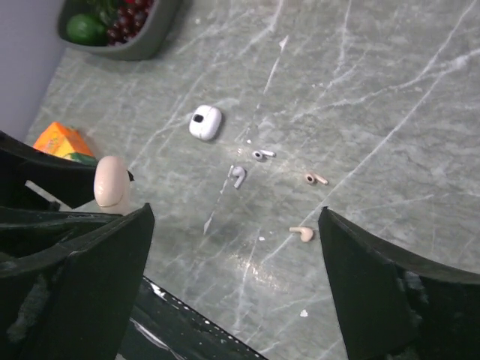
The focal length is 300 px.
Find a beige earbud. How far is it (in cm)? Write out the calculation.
Location: (305, 232)
Endpoints: (297, 227), (311, 238)
Span in the image = √((311 − 297)² + (238 − 227)²) = 18 px
Real span ≈ 2.3 cm
Distance from the camera = focal length × real span ÷ span in the image = 300 × 2.3 ÷ 18 = 38.3 cm
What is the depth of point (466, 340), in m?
0.054
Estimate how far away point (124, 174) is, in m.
0.257
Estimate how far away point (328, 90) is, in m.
0.409
